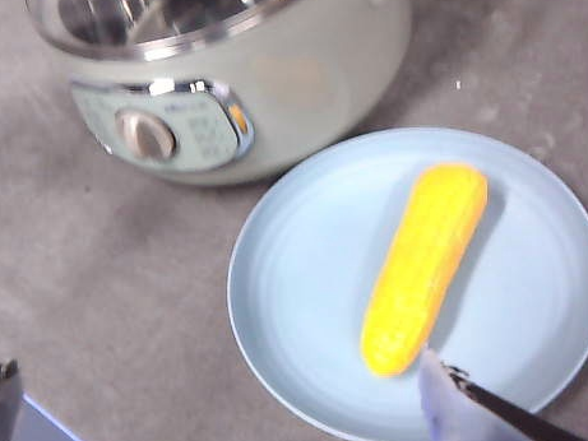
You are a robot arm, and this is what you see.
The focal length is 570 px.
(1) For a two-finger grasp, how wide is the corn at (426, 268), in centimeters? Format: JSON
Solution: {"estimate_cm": 3.6}
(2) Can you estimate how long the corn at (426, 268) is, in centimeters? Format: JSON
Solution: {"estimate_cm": 12.9}
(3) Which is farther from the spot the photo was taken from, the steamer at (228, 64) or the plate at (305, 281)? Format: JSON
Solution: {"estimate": "plate"}
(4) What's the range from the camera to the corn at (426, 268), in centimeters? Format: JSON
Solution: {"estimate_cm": 30.3}
